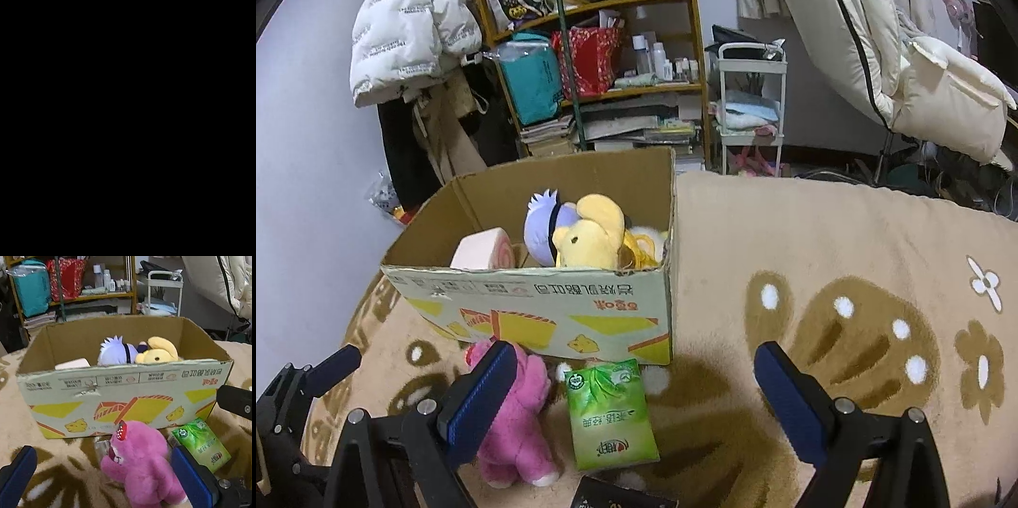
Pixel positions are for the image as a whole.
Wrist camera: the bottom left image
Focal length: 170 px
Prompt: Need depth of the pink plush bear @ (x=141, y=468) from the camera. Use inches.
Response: 6.1

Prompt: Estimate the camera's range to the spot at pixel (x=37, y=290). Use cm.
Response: 74.3

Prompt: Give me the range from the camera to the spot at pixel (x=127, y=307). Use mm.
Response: 1044

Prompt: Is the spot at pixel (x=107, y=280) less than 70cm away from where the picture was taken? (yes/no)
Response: No

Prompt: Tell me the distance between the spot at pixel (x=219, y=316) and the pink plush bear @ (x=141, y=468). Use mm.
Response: 1622

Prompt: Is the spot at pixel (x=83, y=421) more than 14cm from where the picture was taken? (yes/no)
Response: Yes

